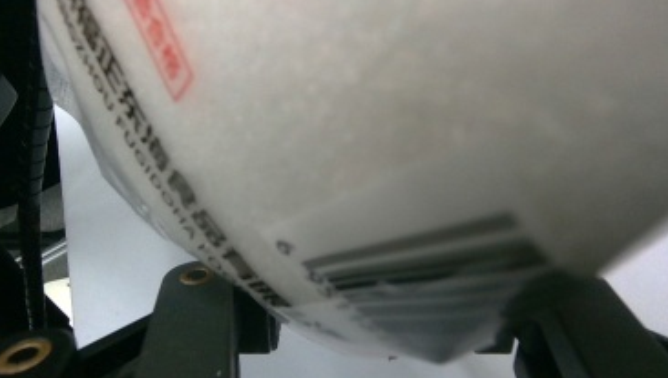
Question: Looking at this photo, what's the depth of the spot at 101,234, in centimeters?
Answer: The camera is 22.6cm from the spot at 101,234.

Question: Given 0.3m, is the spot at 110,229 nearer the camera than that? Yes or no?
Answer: Yes

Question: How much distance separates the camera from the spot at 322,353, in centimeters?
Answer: Estimated at 15.5cm.

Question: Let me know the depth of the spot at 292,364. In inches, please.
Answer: I'd estimate 6.1in.

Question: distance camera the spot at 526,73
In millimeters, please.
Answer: 36mm.

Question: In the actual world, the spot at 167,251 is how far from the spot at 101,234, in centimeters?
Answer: approx 5.1cm

